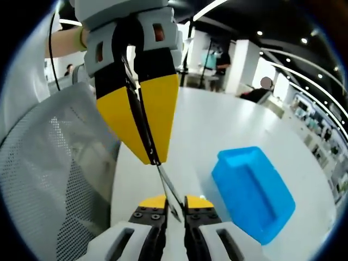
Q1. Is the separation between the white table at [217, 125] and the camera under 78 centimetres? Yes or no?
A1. Yes.

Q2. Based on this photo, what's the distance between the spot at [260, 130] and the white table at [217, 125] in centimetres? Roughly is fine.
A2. Somewhere around 24 centimetres.

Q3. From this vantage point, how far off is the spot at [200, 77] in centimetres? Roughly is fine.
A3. It's roughly 168 centimetres from the lens.

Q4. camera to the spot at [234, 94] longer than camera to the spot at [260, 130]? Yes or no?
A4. Yes.

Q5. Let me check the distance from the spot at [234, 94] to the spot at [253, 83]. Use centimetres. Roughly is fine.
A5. Approximately 115 centimetres.

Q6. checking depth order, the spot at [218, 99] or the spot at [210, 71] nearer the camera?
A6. Should be the spot at [218, 99].

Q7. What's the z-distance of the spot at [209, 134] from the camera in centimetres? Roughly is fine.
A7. It's 31 centimetres away.

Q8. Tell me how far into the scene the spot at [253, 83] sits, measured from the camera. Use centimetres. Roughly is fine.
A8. About 313 centimetres from the camera.

